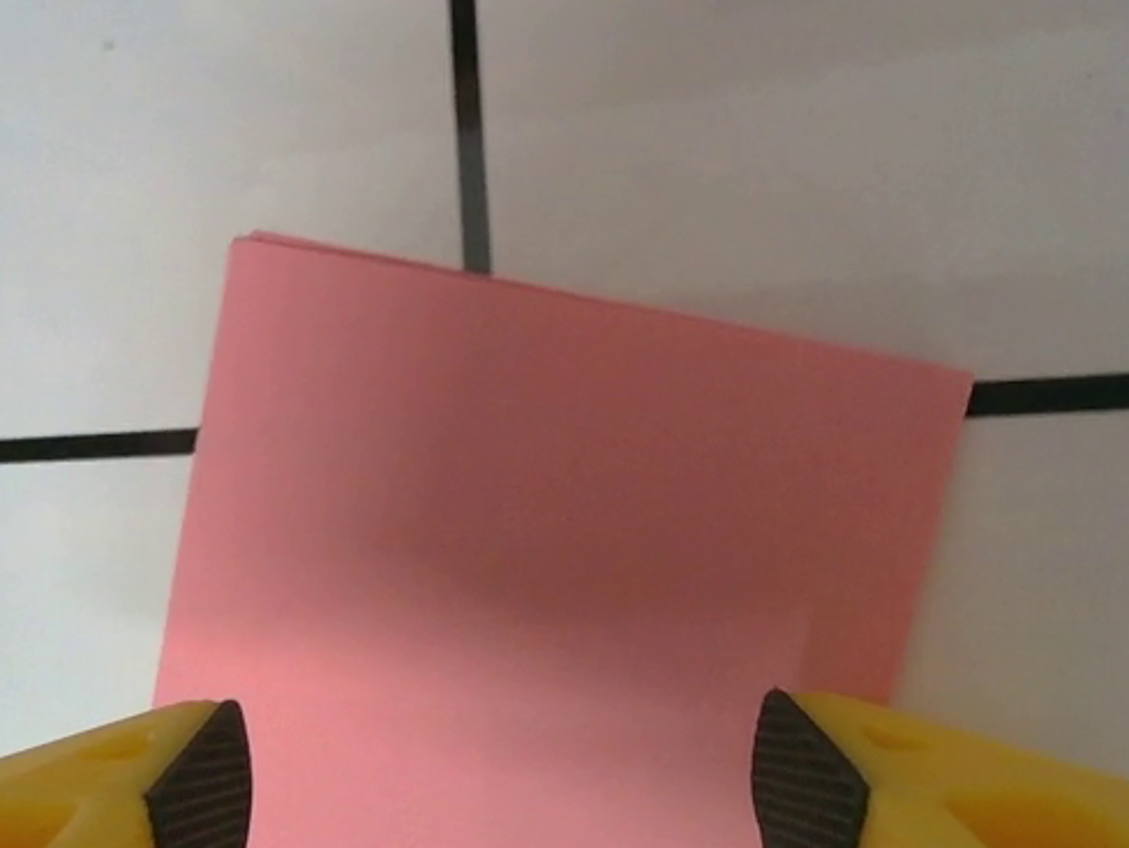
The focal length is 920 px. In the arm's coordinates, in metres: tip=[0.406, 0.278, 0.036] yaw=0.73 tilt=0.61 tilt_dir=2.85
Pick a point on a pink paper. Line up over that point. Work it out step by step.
Pink paper: pixel (516, 537)
Going straight down, the gripper lands at: (563, 689)
Error right in the image ~ -0.005 m
Error up in the image ~ 0.018 m
Image right, in the arm's axes = (cos(yaw), sin(yaw)) = (cos(0.73), sin(0.73)) = (0.745, 0.667)
Image up, in the arm's axes = (-sin(yaw), cos(yaw)) = (-0.667, 0.745)
Move = error right * image right + error up * image up = -0.005 * (0.745, 0.667) + 0.018 * (-0.667, 0.745) = (-0.016, 0.010) m
New position = tip + move = (0.406, 0.278) + (-0.016, 0.010) = (0.390, 0.288) m
Distance to move = sqrt((-0.016)**2 + 0.010**2) = 0.019 m
Lined up before the move (within 0.02 m)? 0.019 < 0.02, so yes
